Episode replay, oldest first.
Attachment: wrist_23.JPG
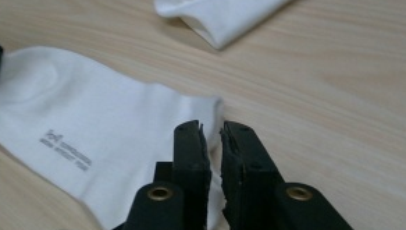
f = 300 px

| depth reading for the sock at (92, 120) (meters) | 0.182 |
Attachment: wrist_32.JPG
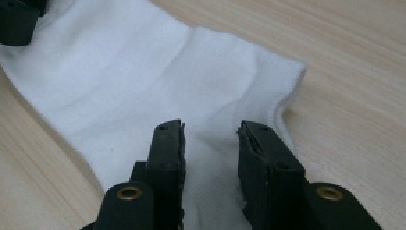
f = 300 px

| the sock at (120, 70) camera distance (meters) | 0.146 |
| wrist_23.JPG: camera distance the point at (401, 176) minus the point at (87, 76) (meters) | -0.065 |
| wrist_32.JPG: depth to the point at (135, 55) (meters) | 0.149 |
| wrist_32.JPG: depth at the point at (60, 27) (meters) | 0.160 |
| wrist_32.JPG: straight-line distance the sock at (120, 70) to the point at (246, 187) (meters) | 0.090 |
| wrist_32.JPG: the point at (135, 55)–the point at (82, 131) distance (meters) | 0.047 |
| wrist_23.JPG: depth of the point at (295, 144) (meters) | 0.156 |
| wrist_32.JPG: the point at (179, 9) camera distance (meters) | 0.171 |
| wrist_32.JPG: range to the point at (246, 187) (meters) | 0.086 |
